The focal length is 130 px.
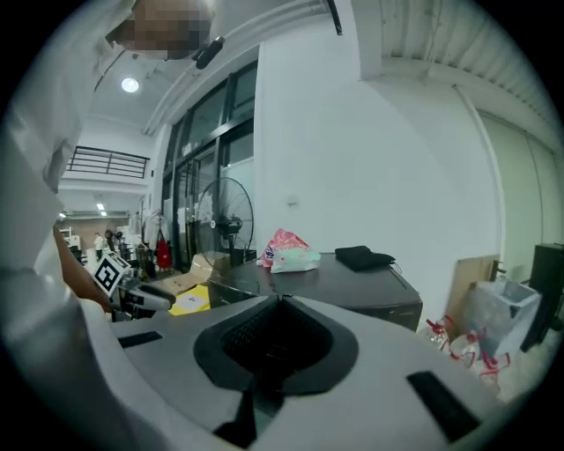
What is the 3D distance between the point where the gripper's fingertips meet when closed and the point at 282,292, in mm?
225

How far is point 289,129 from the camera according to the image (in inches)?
42.13

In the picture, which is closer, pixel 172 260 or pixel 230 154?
pixel 230 154

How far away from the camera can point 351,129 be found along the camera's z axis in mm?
855

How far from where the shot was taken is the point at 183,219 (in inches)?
93.71

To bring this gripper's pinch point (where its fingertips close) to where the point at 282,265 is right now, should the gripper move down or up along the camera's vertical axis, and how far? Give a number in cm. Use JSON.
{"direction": "down", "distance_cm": 6.8}

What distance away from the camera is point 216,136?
5.959 feet

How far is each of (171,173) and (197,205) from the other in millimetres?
1737

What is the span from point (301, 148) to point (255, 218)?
0.76 meters

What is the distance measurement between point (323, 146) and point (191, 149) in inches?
103.88

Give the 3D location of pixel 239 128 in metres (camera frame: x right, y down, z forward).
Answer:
(-0.671, -1.541, 1.679)

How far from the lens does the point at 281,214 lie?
1155 millimetres

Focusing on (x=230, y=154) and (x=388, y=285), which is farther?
(x=230, y=154)

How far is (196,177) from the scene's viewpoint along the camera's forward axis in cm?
216.5

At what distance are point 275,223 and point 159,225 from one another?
2796 mm

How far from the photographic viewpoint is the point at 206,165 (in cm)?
205.4

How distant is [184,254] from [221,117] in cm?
280.7

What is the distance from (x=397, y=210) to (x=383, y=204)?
0.375 ft

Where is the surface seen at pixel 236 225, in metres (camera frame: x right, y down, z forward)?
(-0.415, -0.039, 1.139)

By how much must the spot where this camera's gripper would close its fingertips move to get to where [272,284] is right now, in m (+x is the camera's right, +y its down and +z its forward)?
(-0.023, 0.103, 0.251)

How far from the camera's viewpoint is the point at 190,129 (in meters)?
2.48

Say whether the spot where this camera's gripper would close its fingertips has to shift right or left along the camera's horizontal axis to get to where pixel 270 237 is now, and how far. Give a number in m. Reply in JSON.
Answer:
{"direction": "left", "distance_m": 0.116}

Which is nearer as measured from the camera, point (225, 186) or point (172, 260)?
point (225, 186)

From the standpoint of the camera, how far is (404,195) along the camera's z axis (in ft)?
2.44

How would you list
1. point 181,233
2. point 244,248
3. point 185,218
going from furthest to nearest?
point 181,233, point 185,218, point 244,248

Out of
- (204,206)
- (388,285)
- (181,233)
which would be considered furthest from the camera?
(181,233)

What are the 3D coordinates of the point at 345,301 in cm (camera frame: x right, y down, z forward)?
(12.8, 14.8, 23.9)
